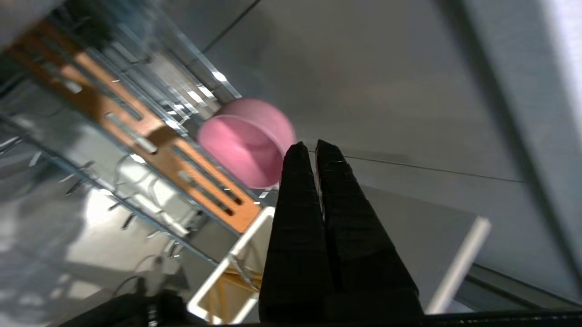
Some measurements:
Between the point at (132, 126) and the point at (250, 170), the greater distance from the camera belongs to the point at (250, 170).
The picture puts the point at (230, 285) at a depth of 41.5 centimetres.
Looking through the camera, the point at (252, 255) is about 42.6 centimetres away.
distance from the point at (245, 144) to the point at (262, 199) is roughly 8.3 centimetres
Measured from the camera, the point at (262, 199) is 43.5 centimetres away.
